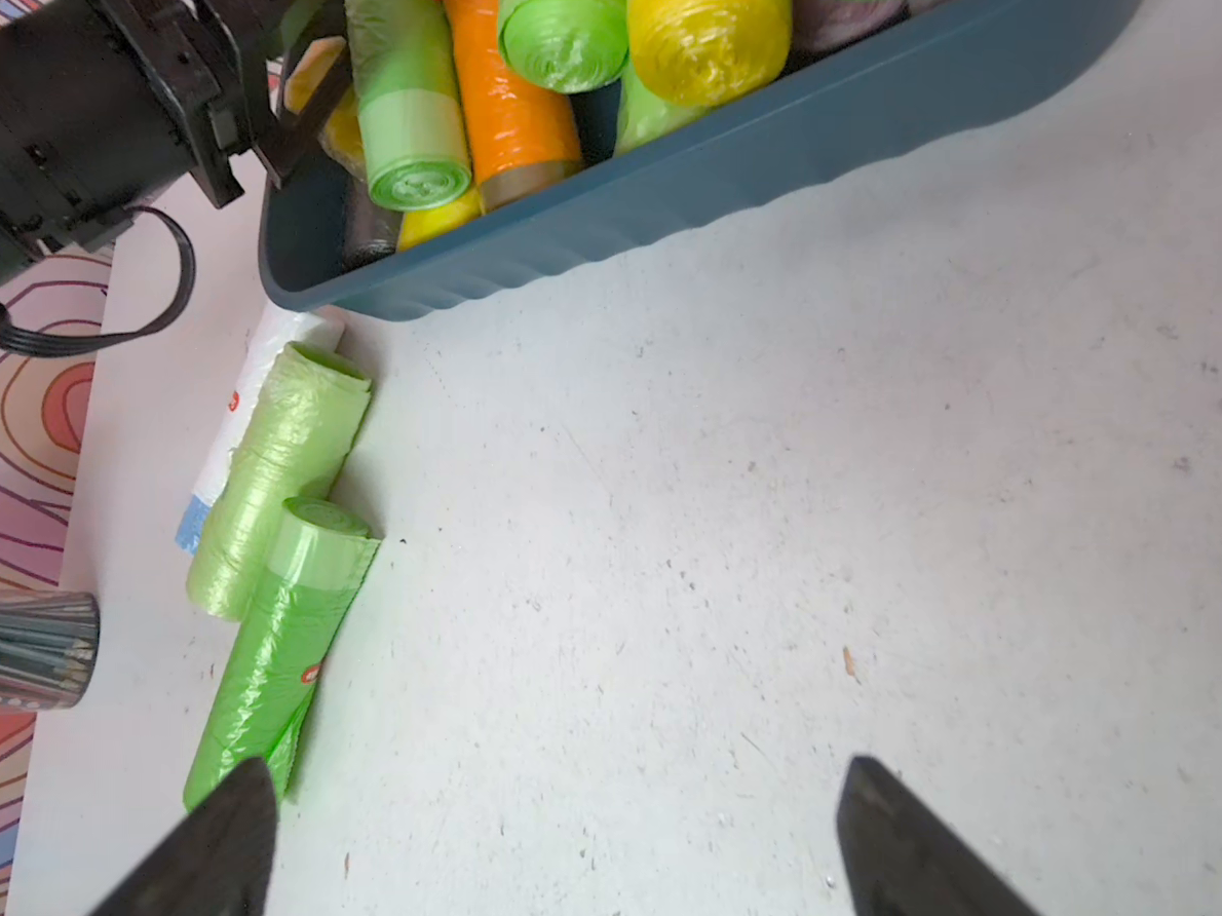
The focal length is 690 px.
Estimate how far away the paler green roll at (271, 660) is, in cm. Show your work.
Actual size: about 4.1 cm
Edge pixels: (233, 647), (316, 677)
Size in the image = sqrt((316 - 233)^2 + (677 - 647)^2) = 88 px
Depth = focal length * actual size / size in the image = 690 * 4.1 / 88 = 32.1 cm
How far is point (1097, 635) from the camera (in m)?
0.168
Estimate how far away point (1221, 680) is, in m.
0.153
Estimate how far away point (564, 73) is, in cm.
24.1
